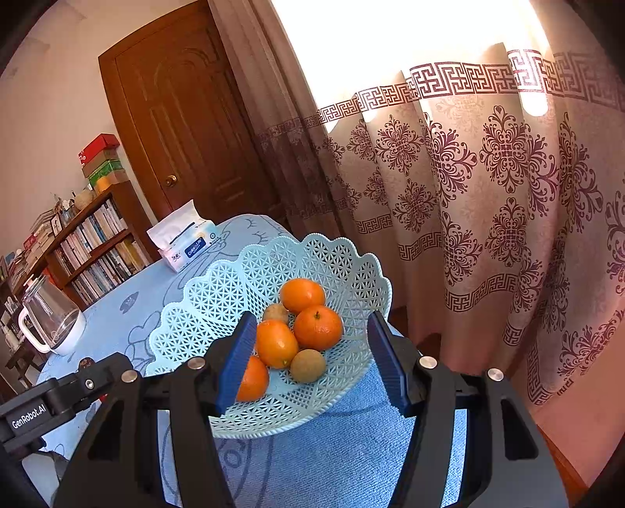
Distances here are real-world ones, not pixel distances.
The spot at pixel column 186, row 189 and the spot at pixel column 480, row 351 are 1.563 meters apart.
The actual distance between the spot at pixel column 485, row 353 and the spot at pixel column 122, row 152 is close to 1.915 meters.
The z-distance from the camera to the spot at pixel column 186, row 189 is 1.272 meters.
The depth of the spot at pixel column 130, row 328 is 0.318 meters.
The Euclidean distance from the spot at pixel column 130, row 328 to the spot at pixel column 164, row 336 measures 0.220 meters.
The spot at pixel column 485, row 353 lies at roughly 0.452 meters from the camera.
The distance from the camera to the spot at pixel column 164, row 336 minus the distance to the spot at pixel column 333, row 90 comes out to -0.405 meters.
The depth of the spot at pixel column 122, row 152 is 1.035 meters.
